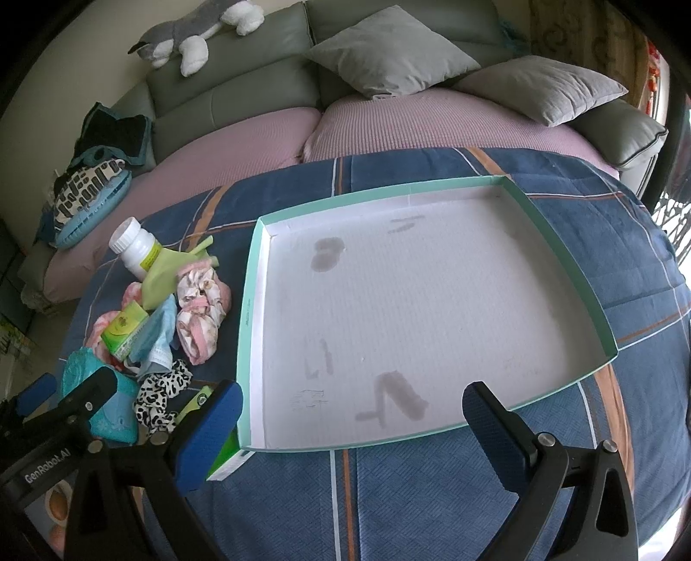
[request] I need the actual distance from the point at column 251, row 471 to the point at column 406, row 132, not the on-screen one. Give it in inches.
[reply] 21.0 inches
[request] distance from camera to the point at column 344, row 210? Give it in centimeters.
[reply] 26.7 centimeters
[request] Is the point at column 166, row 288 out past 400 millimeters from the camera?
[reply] no
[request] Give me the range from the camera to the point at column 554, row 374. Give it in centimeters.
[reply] 15.3 centimeters
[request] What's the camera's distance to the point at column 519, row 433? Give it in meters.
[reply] 0.065 meters
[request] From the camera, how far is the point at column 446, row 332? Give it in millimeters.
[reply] 189 millimeters
